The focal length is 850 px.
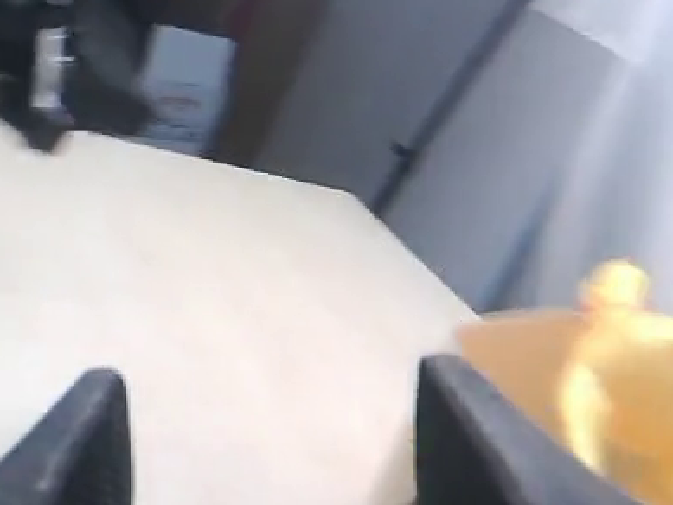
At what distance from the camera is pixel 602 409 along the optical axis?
1.574 ft

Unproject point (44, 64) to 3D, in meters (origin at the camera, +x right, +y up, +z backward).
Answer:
(-0.150, 0.096, -0.422)

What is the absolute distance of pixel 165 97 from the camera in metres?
1.74

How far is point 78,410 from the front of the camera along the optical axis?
101 mm

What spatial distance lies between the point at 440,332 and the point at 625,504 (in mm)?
878

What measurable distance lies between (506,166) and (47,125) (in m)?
1.04

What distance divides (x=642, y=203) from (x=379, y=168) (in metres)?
0.65

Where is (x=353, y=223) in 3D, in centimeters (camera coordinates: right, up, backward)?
(2.3, 3.9, -116.6)

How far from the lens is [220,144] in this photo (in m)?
1.96

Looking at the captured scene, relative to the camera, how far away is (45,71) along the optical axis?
1.379 feet

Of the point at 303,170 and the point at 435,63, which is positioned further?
the point at 303,170

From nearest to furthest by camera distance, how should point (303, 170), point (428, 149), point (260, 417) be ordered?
point (260, 417) → point (428, 149) → point (303, 170)

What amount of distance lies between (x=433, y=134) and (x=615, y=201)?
17.19 inches

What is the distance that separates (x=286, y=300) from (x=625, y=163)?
0.54m

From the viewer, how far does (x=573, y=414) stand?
478mm

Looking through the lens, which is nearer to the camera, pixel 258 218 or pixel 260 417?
pixel 260 417

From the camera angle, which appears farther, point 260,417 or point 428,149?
point 428,149

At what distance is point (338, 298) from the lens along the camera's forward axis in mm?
907

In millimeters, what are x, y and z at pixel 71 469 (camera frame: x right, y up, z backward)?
(-28, -23, -90)

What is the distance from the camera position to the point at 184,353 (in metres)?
0.67

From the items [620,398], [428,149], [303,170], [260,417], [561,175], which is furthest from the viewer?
[303,170]

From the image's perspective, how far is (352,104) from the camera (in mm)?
1791

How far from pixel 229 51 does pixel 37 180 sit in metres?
1.08
